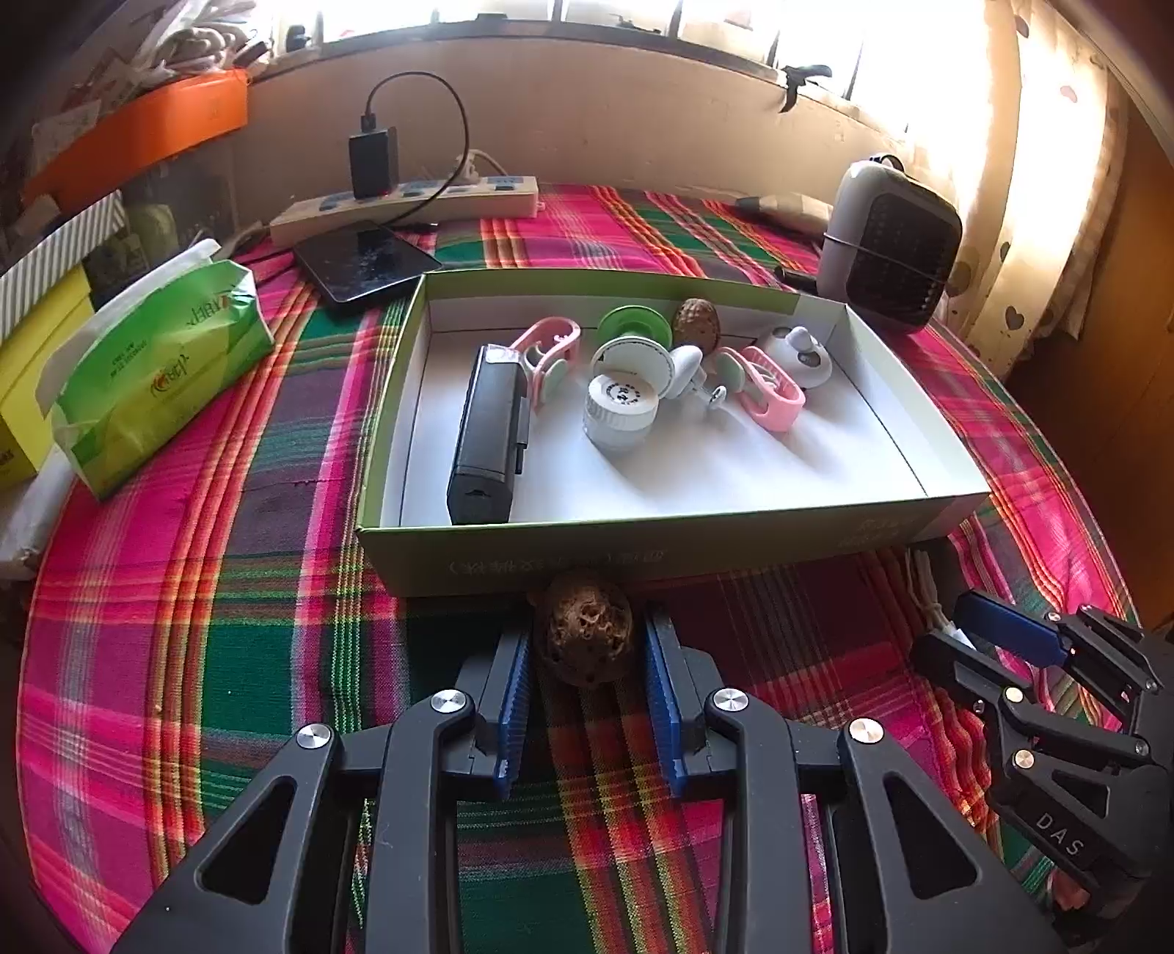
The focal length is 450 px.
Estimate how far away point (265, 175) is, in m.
0.327
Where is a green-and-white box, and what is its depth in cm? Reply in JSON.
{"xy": [661, 558], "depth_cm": 12.5}
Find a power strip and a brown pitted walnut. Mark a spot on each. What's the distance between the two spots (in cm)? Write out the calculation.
Power strip: pixel (412, 199), depth ≈ 30.5 cm
Brown pitted walnut: pixel (585, 632), depth ≈ 10.3 cm
Gap in the image plane ≈ 32.5 cm
Depth gap = 30.5 - 10.3 = 20.2 cm
Total distance = √(gap in the image plane² + depth gap²) = √(32.5² + 20.2²) = 38.3 cm
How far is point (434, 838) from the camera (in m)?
0.047
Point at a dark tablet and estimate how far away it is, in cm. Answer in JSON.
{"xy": [367, 261], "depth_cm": 24.8}
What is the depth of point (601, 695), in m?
0.118
